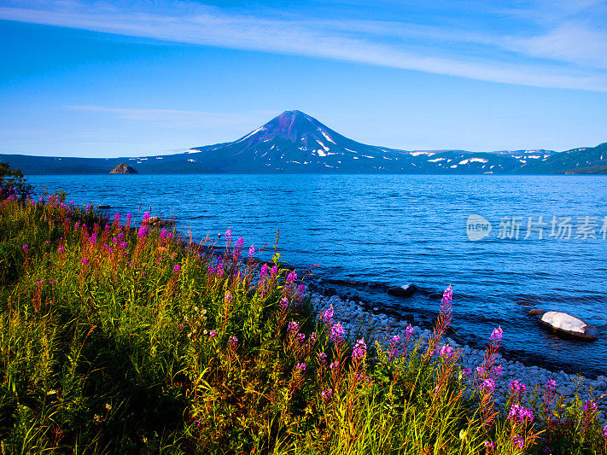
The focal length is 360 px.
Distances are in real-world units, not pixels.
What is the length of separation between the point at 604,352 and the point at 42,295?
44.7 feet

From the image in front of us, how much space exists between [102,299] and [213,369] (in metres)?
2.39

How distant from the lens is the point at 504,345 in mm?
10284

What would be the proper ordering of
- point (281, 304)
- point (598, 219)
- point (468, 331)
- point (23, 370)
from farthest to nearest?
point (598, 219), point (468, 331), point (281, 304), point (23, 370)

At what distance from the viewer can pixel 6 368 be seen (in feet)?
13.3

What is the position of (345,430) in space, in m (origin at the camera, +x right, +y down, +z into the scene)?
(0.44, 2.15, 3.77)

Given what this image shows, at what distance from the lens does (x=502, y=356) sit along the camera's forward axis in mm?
9610

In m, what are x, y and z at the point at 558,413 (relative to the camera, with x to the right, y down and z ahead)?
(3.62, 2.64, 4.96)

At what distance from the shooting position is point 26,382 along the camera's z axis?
397cm

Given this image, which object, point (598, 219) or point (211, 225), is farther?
point (598, 219)

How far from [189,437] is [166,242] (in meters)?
7.21

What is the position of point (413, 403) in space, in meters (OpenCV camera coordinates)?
(1.46, 2.32, 4.67)

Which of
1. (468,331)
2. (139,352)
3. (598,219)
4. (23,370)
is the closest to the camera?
(23,370)

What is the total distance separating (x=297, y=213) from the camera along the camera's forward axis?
4451cm

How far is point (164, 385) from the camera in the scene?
450cm

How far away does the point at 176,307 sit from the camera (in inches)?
226

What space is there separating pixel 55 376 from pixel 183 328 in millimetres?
1489

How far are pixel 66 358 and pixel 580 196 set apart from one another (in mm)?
97390

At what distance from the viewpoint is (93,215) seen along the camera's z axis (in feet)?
52.7

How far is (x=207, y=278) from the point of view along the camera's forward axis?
7.42 metres

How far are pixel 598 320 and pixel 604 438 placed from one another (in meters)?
10.00

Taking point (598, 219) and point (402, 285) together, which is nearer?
point (402, 285)
